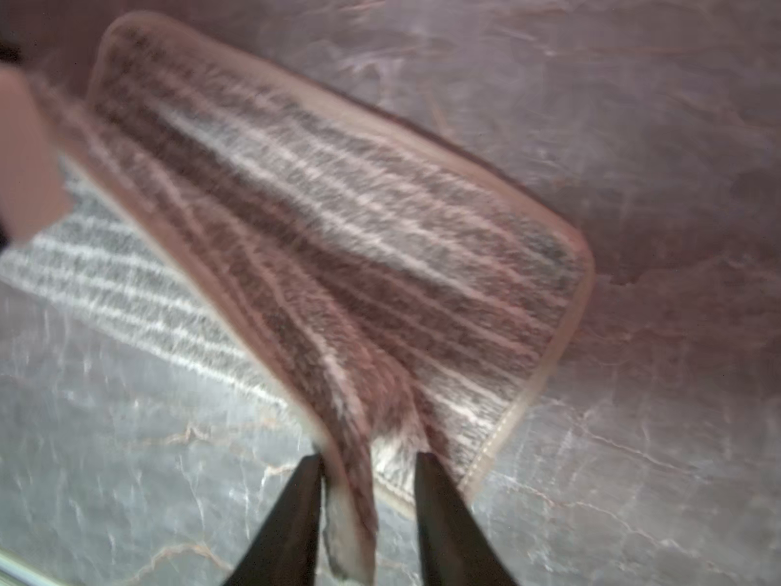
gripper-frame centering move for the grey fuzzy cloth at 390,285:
1.1 centimeters right; 2.1 centimeters up.
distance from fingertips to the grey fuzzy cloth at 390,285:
7.8 centimeters.
